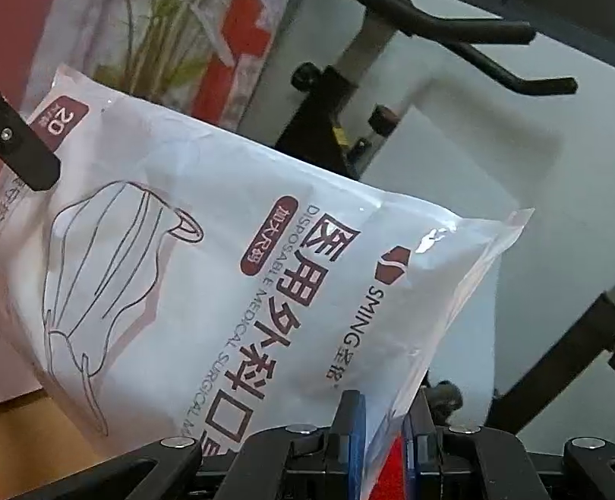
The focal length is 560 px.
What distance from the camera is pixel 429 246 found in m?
0.143

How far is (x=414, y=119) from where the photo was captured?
905mm

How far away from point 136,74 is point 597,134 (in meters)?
0.818

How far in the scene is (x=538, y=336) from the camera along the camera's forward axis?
3.427 feet

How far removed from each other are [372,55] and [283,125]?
0.737 feet

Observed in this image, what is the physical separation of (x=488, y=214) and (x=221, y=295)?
37.02 inches

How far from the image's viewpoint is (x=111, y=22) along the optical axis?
2.106ft

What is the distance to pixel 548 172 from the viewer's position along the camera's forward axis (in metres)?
1.022

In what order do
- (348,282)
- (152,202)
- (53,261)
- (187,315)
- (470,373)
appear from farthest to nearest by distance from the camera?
(470,373), (53,261), (152,202), (187,315), (348,282)

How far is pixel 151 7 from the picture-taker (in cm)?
67.6

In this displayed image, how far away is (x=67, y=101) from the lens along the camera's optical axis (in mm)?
270

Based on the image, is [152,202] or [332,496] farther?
[152,202]

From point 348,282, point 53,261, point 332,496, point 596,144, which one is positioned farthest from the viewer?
point 596,144

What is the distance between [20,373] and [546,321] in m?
0.952

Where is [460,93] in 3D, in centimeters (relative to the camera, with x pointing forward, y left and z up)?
(110.9, -30.9, 32.4)

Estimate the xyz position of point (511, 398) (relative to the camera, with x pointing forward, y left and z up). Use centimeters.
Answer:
(82.5, -31.5, -23.3)

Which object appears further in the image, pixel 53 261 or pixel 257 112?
pixel 257 112

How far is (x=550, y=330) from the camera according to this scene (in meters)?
1.032

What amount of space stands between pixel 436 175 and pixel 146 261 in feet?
2.704

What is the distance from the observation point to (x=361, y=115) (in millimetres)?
976

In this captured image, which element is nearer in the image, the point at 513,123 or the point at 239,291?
the point at 239,291

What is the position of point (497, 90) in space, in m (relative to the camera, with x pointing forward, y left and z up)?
(1.065, -0.375, 0.325)

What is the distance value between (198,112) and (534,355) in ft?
2.534
